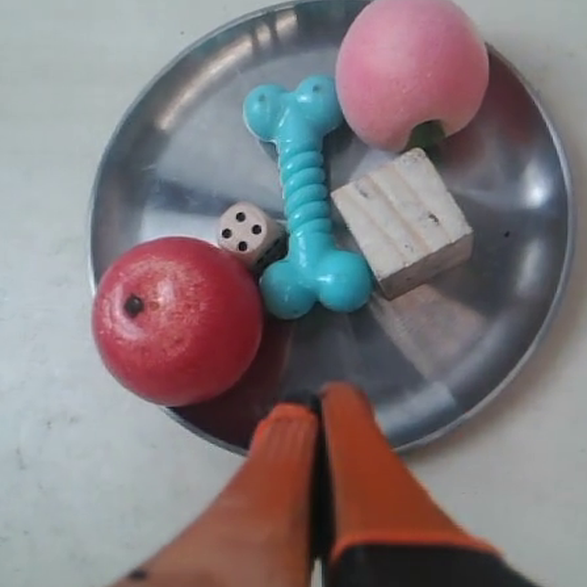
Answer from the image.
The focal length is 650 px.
Input: move needed by the fingertips to reach the plate at (180, 147), gripper frame
Measure in cm.
Output: 8.2 centimetres left, 0.3 centimetres up, 28.6 centimetres forward
Input: Which way to the white die at (247, 227) from the tool tip, left or right?
Output: Left
Input: What's the remaining forward stroke to the white die at (247, 227) in cm?
Output: ~21.6 centimetres
